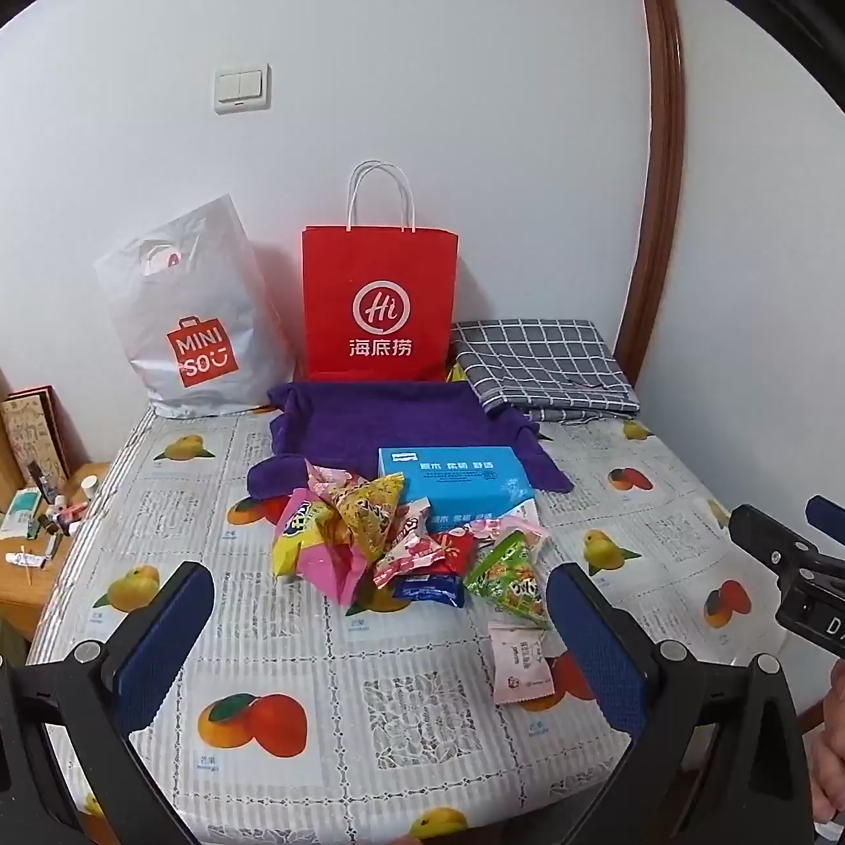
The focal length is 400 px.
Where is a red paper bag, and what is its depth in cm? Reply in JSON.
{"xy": [379, 286], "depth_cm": 54.8}
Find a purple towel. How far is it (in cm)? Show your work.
Pixel: (331, 424)
Edge pixels: (272, 440), (536, 435)
Size in pixels = √((536 - 272)² + (440 - 435)²) = 264 px
Actual size ≈ 35.2 cm
Distance from the camera = focal length · actual size / size in pixels = 400 · 35.2 / 264 = 53.3 cm
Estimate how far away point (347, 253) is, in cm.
51.5
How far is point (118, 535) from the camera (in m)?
0.377
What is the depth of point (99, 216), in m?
0.471
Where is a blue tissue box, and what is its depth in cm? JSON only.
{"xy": [465, 482], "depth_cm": 39.4}
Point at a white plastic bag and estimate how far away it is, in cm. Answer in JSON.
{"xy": [191, 309], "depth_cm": 48.0}
